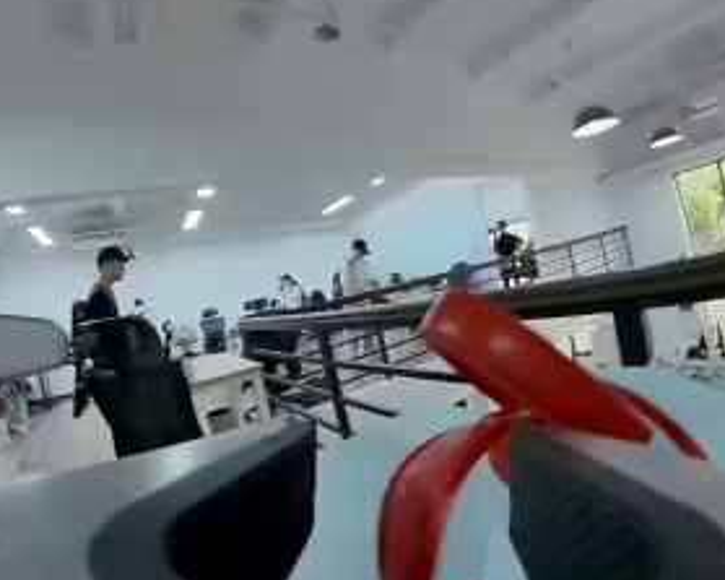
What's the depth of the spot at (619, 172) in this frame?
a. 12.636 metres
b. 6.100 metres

b

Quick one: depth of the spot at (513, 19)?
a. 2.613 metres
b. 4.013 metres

b

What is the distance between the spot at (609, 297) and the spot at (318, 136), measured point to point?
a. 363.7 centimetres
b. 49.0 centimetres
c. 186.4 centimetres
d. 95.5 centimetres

a

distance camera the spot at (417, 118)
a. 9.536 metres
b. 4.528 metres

b

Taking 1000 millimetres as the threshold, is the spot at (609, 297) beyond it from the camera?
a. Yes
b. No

b

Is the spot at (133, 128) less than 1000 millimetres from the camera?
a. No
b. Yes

a

